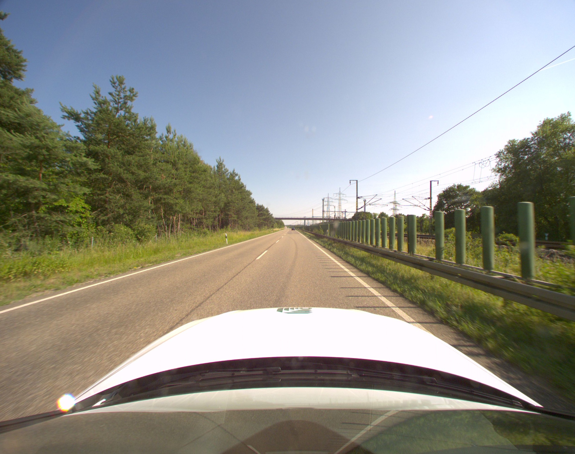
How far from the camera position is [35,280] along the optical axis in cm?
665

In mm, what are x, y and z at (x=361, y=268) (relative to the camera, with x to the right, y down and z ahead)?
(2478, 1486, 7592)

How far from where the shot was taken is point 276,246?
17.4 metres

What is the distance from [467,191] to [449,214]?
8907mm

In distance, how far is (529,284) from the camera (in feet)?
10.6

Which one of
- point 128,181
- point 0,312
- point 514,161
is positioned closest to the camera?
point 0,312

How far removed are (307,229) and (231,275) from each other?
45943mm

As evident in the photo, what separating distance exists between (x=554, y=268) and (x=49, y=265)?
40.7 feet

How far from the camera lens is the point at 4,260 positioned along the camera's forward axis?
23.4ft

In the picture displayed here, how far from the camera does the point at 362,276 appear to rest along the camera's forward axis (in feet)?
21.7

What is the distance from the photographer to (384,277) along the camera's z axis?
600 centimetres

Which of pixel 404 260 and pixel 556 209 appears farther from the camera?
pixel 556 209

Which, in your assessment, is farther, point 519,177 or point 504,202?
point 504,202

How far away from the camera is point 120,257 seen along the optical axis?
10.1 metres

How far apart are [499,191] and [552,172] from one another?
9447 millimetres

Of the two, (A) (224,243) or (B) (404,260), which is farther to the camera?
(A) (224,243)

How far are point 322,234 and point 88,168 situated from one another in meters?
21.2

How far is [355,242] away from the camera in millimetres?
13166

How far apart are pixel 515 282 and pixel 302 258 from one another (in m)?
7.88

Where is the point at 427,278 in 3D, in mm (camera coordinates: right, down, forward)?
(3520, 1361, 5562)

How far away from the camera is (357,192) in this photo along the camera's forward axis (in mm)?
43048

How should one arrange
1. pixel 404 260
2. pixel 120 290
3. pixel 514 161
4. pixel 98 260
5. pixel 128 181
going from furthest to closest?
1. pixel 514 161
2. pixel 128 181
3. pixel 98 260
4. pixel 404 260
5. pixel 120 290

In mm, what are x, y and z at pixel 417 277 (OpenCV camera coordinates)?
(3386, 1371, 5779)
